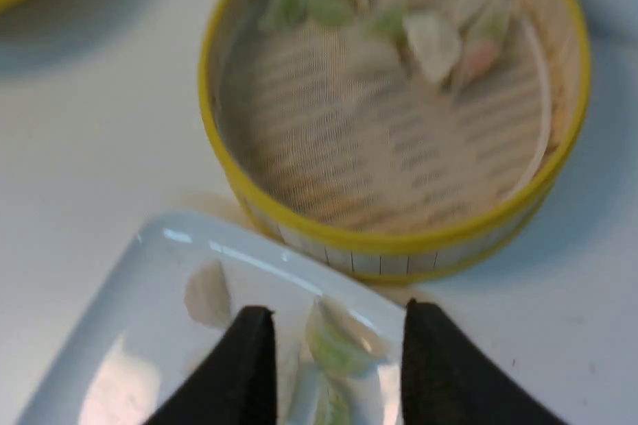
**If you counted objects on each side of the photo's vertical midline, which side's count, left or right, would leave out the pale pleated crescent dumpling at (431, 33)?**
Left

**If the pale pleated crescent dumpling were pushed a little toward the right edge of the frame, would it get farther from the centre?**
Yes

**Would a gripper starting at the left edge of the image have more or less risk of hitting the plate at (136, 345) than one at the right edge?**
More

